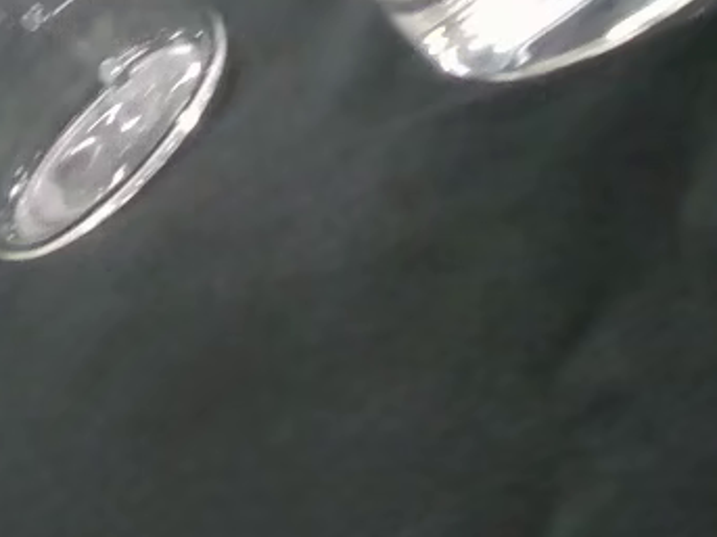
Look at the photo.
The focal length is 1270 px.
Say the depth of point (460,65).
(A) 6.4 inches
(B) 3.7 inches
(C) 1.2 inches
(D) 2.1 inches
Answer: (A)
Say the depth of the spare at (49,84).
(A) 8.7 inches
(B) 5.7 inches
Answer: (A)
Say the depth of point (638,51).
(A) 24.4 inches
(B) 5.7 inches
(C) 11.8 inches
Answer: (B)
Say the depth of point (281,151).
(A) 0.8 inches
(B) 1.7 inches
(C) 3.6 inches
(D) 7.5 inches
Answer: (D)
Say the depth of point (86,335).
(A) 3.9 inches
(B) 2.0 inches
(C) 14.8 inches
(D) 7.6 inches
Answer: (D)
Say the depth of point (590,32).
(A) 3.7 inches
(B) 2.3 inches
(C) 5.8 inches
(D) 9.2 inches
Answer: (C)
